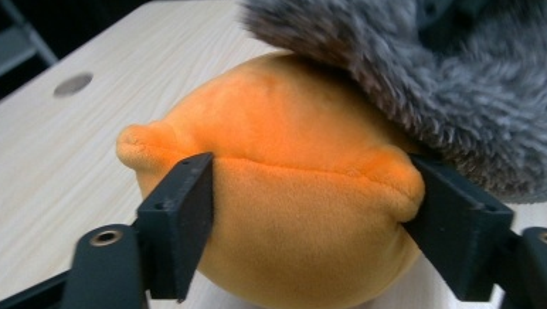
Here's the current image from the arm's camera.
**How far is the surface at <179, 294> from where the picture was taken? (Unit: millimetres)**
69 millimetres

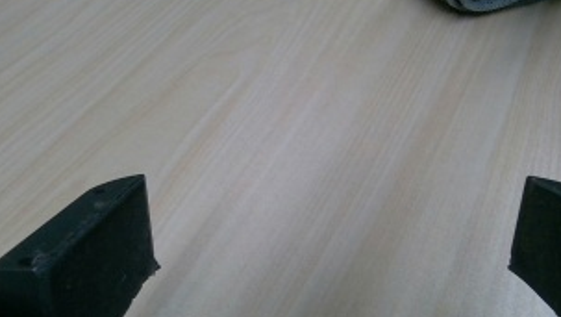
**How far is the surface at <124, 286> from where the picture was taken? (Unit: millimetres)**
82 millimetres

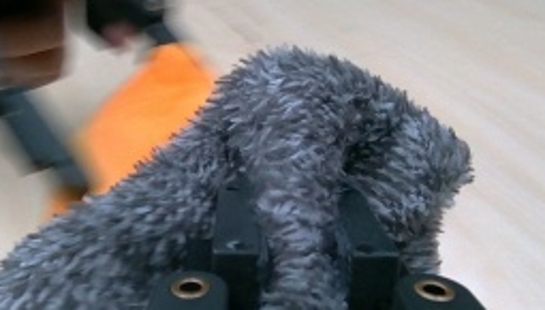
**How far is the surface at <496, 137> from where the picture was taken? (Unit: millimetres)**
308 millimetres

